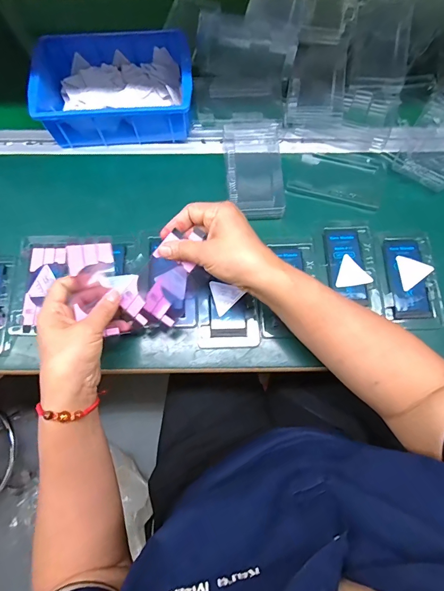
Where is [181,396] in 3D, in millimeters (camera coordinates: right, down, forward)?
(-71, 177, 595)

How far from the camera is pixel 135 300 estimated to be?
14.68 inches

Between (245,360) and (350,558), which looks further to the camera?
(245,360)

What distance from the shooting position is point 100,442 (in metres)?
0.349

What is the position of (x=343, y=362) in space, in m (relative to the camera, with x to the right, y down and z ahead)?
(0.122, 0.068, 0.341)

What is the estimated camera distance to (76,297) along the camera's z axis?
36.3 cm

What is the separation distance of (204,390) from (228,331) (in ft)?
0.750

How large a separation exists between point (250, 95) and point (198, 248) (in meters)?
0.289

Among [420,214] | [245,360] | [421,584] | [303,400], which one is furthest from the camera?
[303,400]

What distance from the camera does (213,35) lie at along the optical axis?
1.438ft

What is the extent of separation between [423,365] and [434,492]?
125 millimetres

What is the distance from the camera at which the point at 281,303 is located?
328 mm

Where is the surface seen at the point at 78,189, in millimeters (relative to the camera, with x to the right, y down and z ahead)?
(-197, -146, 465)

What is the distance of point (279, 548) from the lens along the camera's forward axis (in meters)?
0.223

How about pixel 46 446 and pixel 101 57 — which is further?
pixel 101 57

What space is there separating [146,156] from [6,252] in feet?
0.749

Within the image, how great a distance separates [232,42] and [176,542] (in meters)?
0.553

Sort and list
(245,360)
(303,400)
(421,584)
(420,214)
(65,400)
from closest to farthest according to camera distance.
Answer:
(421,584) → (65,400) → (245,360) → (420,214) → (303,400)

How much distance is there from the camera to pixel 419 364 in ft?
1.070

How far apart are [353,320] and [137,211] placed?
301 millimetres

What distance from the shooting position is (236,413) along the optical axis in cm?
58.8

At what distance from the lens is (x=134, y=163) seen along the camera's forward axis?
0.475 metres

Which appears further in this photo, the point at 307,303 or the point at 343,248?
the point at 343,248
